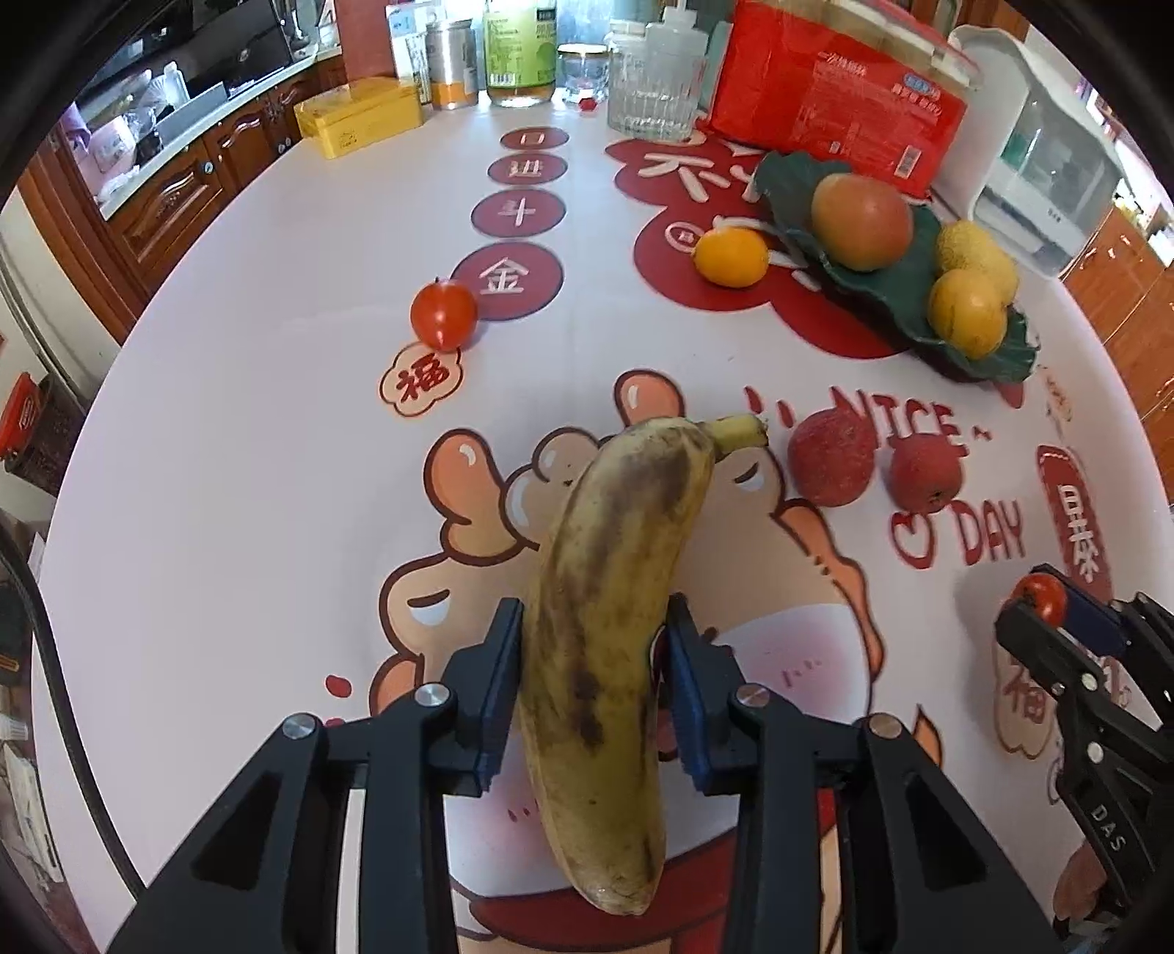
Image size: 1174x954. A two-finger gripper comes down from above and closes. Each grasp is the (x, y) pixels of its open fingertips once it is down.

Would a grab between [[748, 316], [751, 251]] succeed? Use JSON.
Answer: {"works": true}

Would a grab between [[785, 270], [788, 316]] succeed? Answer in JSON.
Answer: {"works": false, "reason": "misses"}

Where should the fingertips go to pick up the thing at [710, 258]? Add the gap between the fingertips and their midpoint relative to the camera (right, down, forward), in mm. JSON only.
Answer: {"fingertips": [[650, 255], [798, 295]], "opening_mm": 77, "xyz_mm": [70, -111, 196]}

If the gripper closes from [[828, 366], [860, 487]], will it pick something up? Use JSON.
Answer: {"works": false, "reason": "misses"}

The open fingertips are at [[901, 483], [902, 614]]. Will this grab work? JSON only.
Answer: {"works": false, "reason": "finger_hits_object"}

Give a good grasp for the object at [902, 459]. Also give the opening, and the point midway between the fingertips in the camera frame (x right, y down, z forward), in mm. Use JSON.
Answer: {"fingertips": [[876, 432], [941, 540]], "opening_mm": 55, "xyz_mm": [136, -5, 152]}

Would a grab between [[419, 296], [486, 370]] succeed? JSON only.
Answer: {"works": true}

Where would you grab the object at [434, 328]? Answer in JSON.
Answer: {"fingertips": [[393, 348], [506, 313]]}

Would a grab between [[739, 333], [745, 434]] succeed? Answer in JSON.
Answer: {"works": false, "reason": "misses"}

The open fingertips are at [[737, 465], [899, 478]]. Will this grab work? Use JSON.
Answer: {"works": false, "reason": "blocked"}

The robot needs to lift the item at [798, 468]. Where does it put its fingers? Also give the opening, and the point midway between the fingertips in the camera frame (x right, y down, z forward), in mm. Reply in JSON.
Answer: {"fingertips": [[770, 418], [867, 527]], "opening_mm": 56, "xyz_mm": [88, -10, 153]}

